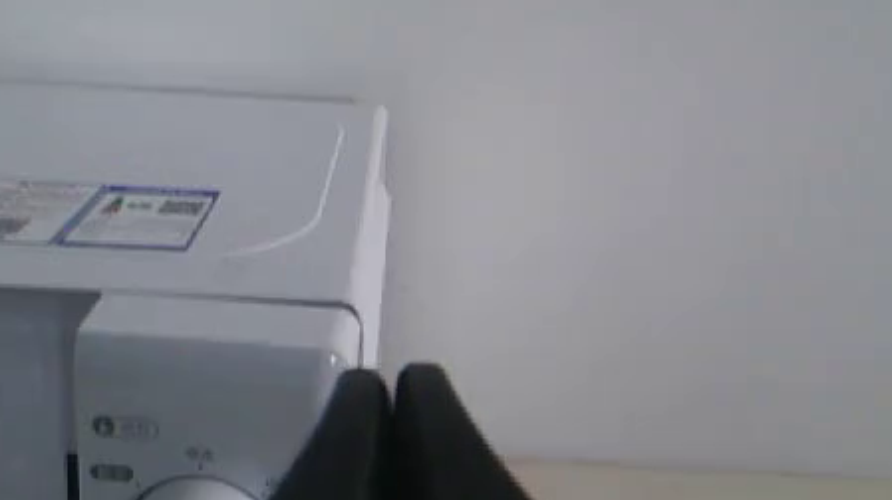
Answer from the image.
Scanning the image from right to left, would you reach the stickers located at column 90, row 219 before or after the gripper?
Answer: After
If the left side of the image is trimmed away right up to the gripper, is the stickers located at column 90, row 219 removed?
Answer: Yes
